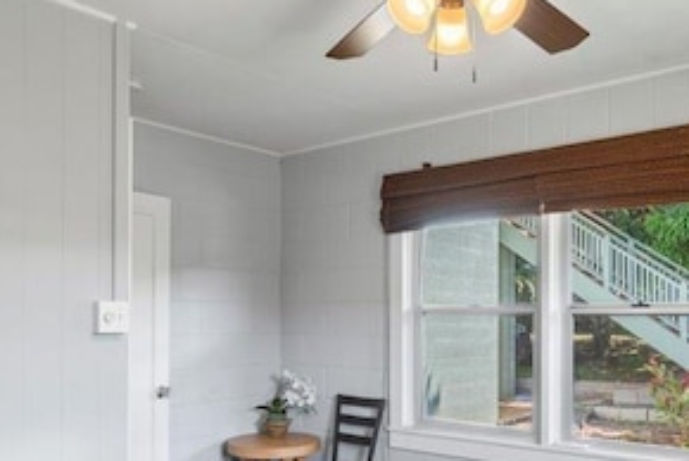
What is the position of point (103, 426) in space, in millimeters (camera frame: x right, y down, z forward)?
(-908, 747, 2514)

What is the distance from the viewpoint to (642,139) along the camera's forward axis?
120 inches

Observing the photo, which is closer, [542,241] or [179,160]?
[542,241]

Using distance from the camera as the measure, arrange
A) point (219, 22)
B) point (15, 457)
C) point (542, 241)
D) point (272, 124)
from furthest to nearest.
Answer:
point (272, 124) → point (542, 241) → point (219, 22) → point (15, 457)

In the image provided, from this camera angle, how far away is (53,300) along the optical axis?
2448 mm

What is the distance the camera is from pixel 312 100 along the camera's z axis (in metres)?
3.61

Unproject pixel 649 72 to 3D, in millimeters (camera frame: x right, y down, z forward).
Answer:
(1373, -691, 3083)

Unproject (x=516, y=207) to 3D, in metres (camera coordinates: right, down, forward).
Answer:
(0.89, -0.10, 3.47)

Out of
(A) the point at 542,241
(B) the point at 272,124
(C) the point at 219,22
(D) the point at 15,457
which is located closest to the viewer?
(D) the point at 15,457

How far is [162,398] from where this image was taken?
12.6 feet

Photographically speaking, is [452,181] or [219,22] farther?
[452,181]

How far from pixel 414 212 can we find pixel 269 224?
45.8 inches

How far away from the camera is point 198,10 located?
2.63 meters

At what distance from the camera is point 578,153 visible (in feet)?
10.7

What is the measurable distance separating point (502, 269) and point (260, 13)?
73.6 inches

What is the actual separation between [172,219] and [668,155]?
106 inches

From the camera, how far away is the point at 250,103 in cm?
366

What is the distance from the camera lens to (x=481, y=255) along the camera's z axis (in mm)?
3784

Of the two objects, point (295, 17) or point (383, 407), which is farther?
point (383, 407)

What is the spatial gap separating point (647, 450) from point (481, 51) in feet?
6.42

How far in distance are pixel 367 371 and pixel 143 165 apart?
176 cm

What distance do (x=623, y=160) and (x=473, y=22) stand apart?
39.7 inches

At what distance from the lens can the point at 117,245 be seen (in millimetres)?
2639
